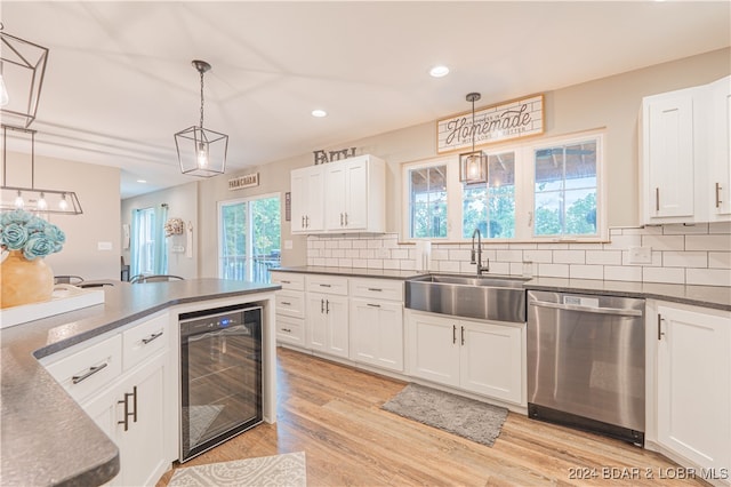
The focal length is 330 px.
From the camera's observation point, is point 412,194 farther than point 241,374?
Yes

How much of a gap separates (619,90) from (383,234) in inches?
94.5

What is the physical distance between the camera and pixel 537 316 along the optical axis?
226 centimetres

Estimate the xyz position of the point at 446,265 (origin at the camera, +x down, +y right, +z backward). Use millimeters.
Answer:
(227, 821, -3326)

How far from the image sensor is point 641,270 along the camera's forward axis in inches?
94.5

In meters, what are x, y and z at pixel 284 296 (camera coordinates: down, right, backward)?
(0.61, -0.93, -3.77)

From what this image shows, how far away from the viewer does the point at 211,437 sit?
197 centimetres

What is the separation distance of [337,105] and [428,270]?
184cm

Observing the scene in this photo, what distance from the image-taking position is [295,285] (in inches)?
145

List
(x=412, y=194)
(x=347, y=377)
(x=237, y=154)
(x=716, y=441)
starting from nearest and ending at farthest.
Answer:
(x=716, y=441) < (x=347, y=377) < (x=412, y=194) < (x=237, y=154)

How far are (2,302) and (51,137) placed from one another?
3.69 m

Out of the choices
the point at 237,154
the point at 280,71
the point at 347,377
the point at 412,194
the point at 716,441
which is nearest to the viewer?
the point at 716,441

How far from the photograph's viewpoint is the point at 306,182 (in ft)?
13.2

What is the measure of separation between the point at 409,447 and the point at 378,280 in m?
1.39

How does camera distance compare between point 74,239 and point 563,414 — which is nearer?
point 563,414

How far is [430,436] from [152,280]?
13.3 ft

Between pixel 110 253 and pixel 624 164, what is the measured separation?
6.66 meters

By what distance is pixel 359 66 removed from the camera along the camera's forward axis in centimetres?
239

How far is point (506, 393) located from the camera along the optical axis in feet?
7.80

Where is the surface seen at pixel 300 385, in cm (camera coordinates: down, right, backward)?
(124, -56, -286)

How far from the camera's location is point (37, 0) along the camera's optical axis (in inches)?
66.9

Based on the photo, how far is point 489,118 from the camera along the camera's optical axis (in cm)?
303

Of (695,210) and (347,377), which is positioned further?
(347,377)
